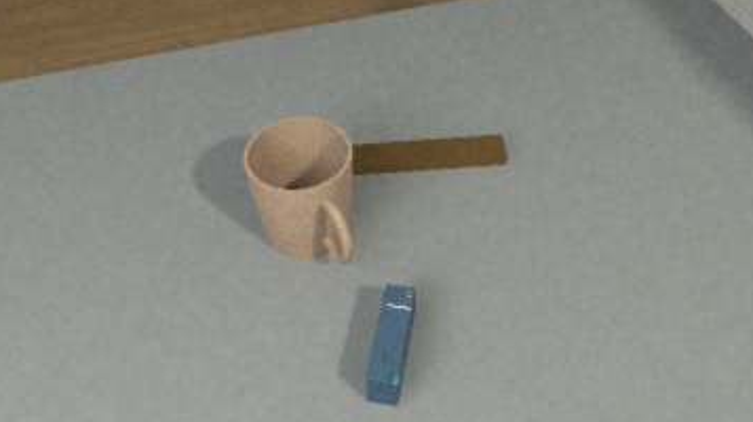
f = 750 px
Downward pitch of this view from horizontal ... 48°
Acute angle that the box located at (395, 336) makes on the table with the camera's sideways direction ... 79°
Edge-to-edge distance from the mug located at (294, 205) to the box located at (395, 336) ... 0.04 m
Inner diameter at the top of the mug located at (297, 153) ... 0.09 m
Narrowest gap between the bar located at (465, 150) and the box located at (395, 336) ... 0.17 m
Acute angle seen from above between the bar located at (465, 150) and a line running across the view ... 4°
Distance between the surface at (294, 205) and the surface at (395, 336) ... 0.14 m
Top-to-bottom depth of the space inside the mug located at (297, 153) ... 0.10 m
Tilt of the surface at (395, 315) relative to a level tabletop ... 0°
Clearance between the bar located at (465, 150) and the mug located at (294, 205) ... 0.03 m
